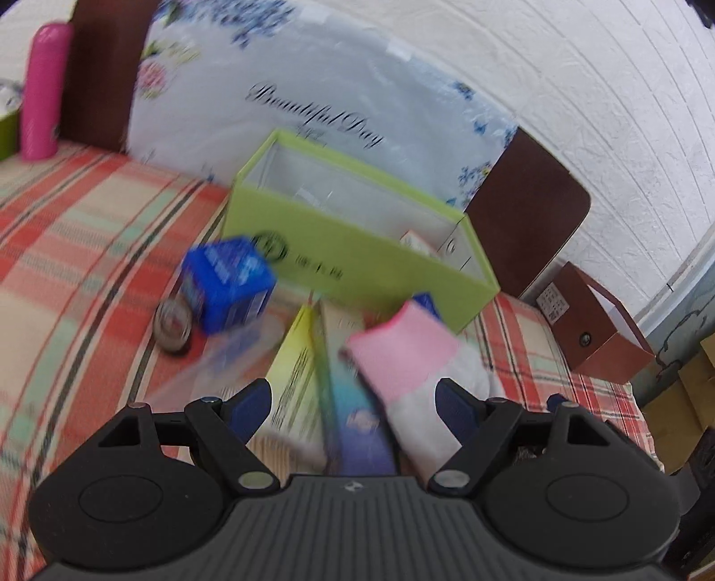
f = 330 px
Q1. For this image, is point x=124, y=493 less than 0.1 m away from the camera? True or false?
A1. true

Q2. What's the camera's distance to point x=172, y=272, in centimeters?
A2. 26.3 cm

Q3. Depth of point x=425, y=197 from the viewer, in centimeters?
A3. 41.5 cm

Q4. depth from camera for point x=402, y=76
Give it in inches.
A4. 12.5 in

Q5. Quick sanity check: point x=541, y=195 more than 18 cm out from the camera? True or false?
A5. true

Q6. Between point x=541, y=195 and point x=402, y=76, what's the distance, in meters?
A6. 0.271 m

